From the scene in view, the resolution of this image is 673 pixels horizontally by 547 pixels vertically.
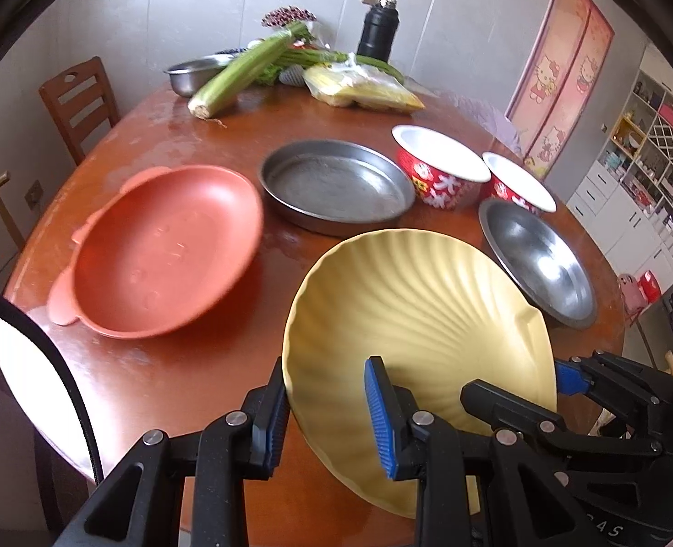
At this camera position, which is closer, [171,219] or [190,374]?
[190,374]

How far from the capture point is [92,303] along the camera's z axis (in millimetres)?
121

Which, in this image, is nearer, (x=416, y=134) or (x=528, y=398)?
(x=528, y=398)

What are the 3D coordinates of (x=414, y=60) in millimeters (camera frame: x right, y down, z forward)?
(372, -1018, 1017)

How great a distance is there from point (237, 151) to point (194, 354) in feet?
0.764

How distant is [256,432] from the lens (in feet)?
0.226

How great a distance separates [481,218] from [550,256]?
0.387ft

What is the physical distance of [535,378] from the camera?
0.386ft

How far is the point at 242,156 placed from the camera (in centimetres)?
27.4

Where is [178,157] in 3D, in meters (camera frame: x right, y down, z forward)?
(-0.175, -0.134, 0.261)

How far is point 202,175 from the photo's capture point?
201 mm

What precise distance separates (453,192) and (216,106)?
337mm

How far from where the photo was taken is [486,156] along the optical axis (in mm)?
282

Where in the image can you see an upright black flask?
(377, 33)

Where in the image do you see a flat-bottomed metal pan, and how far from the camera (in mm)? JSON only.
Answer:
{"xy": [336, 187], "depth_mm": 256}

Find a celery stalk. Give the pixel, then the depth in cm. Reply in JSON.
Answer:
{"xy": [247, 70], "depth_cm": 34.3}

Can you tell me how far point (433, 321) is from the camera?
149 millimetres

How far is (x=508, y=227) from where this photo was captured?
238 mm

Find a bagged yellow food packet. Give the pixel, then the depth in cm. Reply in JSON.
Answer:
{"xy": [361, 88], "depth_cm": 40.5}

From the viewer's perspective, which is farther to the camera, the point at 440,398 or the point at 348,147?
the point at 348,147

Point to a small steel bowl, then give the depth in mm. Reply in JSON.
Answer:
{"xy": [192, 74], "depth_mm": 357}

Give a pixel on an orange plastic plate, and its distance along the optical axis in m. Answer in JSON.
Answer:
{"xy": [164, 251], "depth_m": 0.170}

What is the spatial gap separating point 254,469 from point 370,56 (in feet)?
2.988
